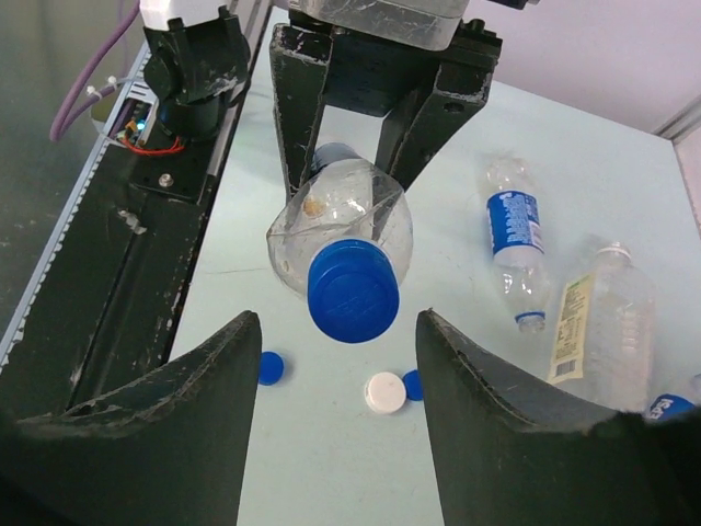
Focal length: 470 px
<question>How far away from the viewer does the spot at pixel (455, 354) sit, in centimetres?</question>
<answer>about 10.3 centimetres</answer>
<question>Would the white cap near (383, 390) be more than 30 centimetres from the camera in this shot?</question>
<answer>yep</answer>
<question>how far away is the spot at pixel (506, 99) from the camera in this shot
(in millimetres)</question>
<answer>about 737 millimetres</answer>
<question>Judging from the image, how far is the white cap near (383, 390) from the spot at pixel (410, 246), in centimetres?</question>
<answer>about 28.9 centimetres</answer>
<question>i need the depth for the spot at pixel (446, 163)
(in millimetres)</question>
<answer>about 636 millimetres</answer>
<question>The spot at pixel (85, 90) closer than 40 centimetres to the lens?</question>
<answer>nope</answer>
